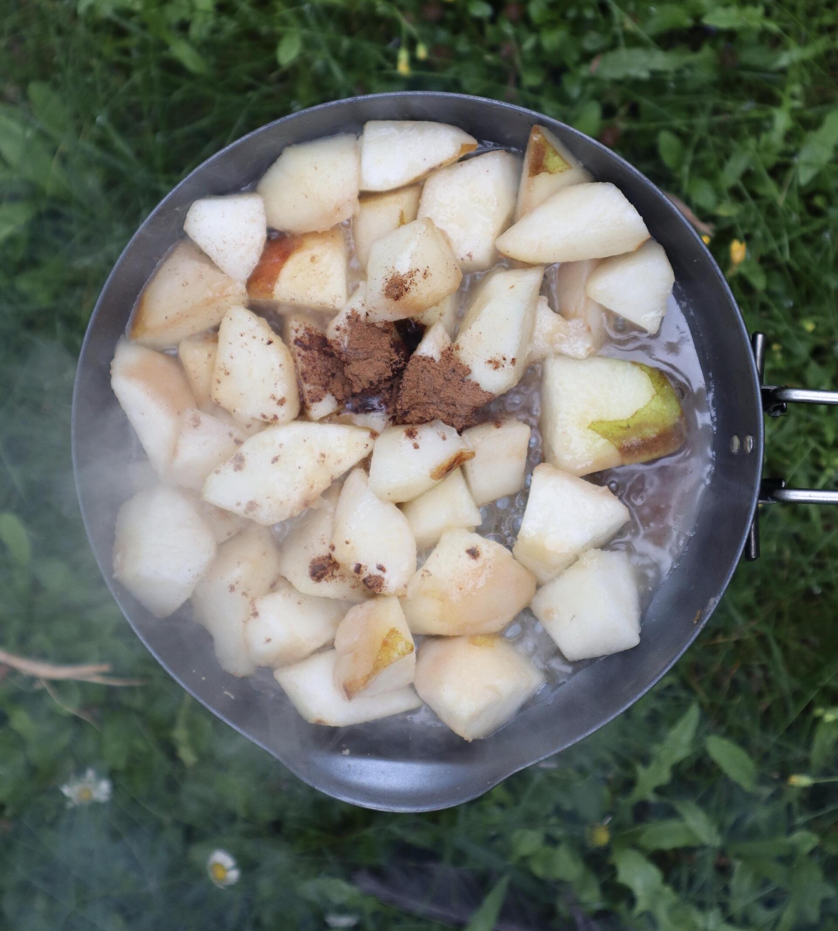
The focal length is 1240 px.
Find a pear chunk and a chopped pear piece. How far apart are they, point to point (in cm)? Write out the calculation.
Pear chunk: pixel (284, 468), depth ≈ 32.2 cm
Chopped pear piece: pixel (576, 226), depth ≈ 32.3 cm
Difference in the image plane ≈ 9.9 cm
Depth difference = 32.3 - 32.2 = 0.1 cm
Straight-line distance = √(difference in the image plane² + depth difference²) = √(9.9² + 0.1²) = 9.9 cm
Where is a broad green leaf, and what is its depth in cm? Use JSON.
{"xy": [733, 761], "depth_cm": 38.0}
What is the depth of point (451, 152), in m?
0.332
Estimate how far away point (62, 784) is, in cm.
39.2
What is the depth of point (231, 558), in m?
0.332
